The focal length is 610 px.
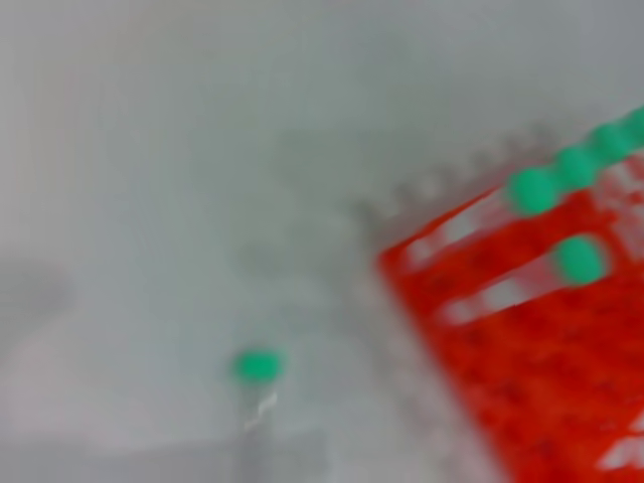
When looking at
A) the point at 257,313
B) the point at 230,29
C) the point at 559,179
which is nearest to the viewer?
the point at 559,179

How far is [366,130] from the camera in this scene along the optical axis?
1.267 feet

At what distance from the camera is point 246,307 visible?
1.022ft

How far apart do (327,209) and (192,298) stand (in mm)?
97

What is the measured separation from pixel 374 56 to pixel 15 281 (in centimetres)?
26.3

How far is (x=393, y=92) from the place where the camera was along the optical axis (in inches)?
16.05

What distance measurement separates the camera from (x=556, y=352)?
340 mm

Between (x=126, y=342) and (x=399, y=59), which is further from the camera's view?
(x=399, y=59)

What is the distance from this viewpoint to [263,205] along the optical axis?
33.5 centimetres

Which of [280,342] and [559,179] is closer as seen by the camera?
[559,179]

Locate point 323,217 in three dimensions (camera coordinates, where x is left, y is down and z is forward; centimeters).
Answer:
(-0.5, -1.5, 35.0)

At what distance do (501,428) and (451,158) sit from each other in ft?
0.570

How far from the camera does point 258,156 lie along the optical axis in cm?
34.4

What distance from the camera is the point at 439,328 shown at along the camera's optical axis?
0.347 meters

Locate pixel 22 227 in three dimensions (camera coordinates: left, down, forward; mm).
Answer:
(131, -7, 278)

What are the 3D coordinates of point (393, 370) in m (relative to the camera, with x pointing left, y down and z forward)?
(-0.043, 0.070, 0.337)

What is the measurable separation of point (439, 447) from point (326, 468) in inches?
2.72

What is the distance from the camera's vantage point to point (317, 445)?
30.4 centimetres

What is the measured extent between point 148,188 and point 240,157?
0.056m

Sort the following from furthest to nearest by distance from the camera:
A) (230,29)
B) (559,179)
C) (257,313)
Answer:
(230,29) → (257,313) → (559,179)

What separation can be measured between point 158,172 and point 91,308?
78 millimetres

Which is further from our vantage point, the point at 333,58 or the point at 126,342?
the point at 333,58

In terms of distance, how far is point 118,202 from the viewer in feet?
0.986
